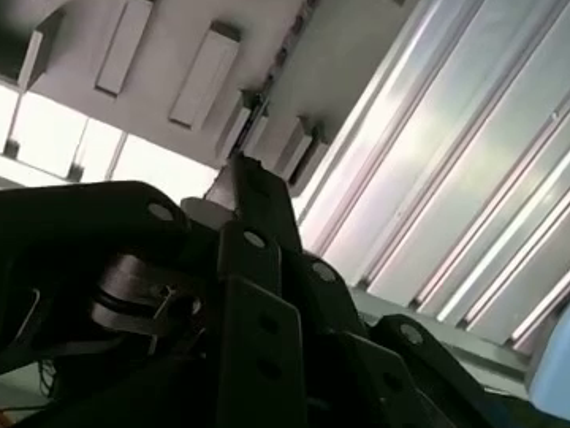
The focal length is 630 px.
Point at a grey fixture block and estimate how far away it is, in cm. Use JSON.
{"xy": [217, 51], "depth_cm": 31.9}
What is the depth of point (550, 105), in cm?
34.3
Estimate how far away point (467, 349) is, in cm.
44.0
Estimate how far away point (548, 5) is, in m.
0.315
